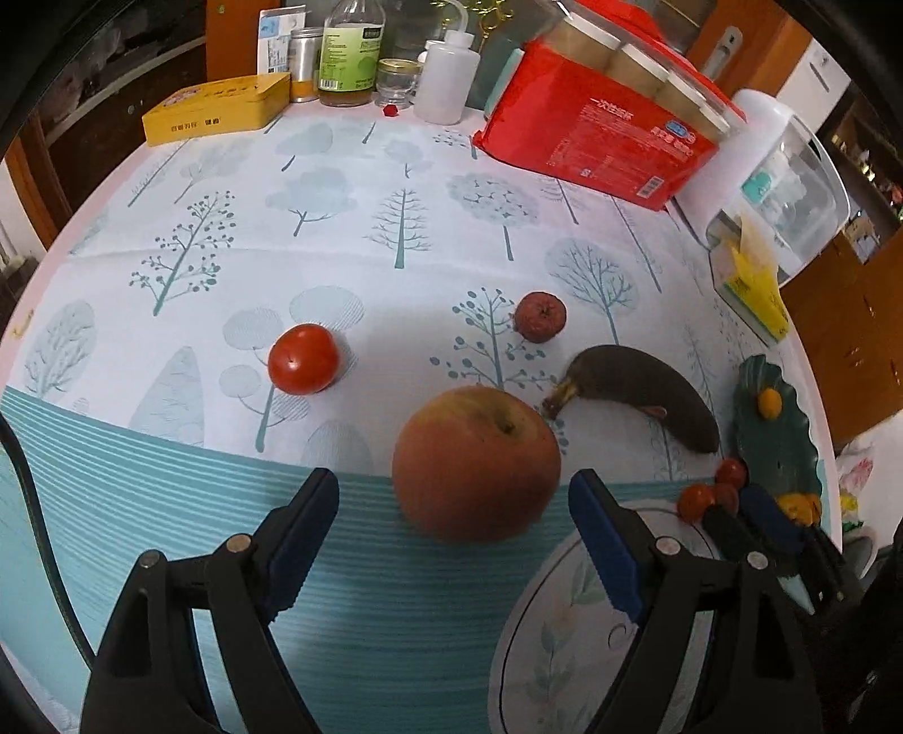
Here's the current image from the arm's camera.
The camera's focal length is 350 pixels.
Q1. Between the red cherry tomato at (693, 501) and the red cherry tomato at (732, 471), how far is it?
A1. 60 mm

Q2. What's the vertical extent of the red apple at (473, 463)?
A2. 56 mm

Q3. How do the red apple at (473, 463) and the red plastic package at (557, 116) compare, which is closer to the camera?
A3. The red apple

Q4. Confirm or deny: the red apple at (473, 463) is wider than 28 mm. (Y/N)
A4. Y

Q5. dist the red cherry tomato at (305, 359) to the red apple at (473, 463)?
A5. 89 mm

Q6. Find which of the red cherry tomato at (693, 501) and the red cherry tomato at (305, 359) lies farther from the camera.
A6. The red cherry tomato at (693, 501)

